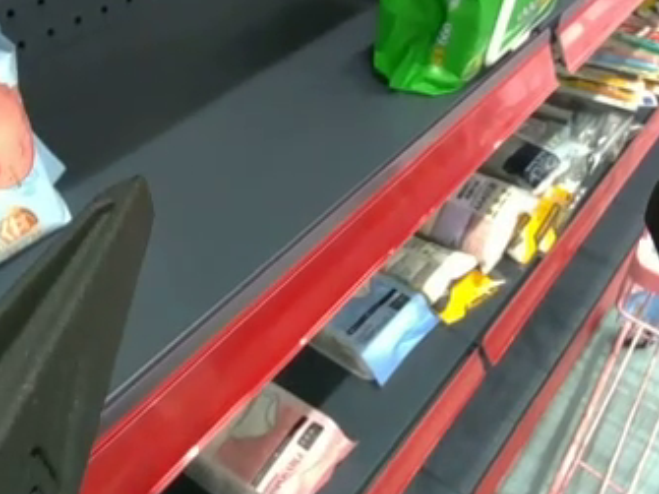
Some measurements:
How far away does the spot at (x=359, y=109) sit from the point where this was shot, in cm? 44.0 cm
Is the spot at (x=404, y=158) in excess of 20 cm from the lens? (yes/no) Yes
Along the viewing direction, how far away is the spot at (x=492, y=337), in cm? 84.3 cm
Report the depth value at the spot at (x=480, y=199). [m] 0.899 m
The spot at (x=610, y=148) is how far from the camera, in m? 1.048 m
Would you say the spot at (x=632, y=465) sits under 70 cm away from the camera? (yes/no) No
